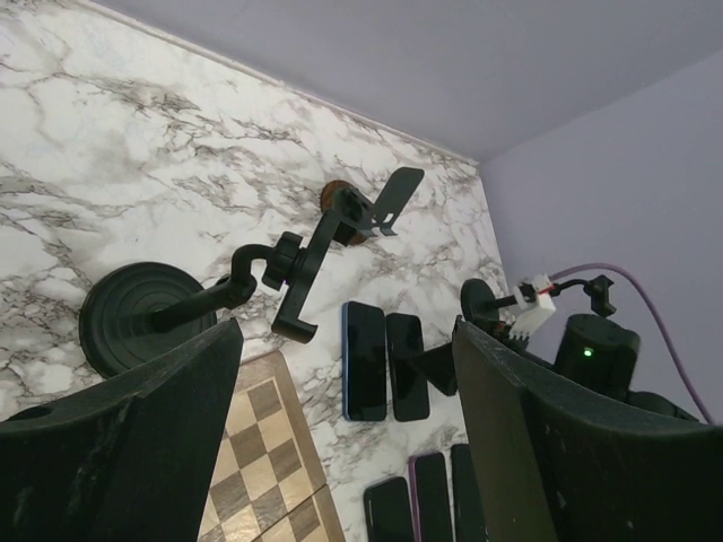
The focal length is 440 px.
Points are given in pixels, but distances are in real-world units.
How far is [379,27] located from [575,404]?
56.7 cm

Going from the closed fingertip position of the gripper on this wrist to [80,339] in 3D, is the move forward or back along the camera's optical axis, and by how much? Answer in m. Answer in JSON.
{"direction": "forward", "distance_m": 0.191}

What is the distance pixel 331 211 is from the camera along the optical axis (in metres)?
0.26

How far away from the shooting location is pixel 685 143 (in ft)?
2.50

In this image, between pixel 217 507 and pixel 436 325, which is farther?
pixel 436 325

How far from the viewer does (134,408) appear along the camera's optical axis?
8.1 cm

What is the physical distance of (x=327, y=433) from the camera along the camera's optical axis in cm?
49.3

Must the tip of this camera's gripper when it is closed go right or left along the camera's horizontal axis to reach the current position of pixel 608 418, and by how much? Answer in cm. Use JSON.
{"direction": "right", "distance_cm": 4.5}

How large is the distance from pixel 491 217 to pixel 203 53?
0.69 metres

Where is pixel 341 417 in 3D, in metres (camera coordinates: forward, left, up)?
(0.515, 0.027, -0.164)

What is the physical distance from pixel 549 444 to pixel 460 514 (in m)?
0.63

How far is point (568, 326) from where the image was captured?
0.44 metres

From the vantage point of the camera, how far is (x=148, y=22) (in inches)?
18.23

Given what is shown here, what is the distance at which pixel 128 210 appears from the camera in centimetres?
39.7

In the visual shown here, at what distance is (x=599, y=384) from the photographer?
42.6 cm

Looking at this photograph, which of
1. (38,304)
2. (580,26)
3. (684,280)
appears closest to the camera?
(38,304)

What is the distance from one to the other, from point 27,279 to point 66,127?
0.14 metres

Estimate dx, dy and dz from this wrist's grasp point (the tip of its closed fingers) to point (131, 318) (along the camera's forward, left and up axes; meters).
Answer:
(0.212, 0.185, -0.016)

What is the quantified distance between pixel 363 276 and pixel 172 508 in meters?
0.52

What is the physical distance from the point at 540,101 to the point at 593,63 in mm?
104

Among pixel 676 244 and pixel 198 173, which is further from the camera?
pixel 676 244

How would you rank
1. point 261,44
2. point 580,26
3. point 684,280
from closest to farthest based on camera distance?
point 261,44
point 580,26
point 684,280

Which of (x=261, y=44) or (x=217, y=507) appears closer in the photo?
(x=217, y=507)

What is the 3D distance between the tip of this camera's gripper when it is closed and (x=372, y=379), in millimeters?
422

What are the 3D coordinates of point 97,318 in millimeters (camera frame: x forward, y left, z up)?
(344, 209, -33)

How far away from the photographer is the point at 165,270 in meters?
0.40

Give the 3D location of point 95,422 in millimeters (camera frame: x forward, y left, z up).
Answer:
(70, 43, -23)
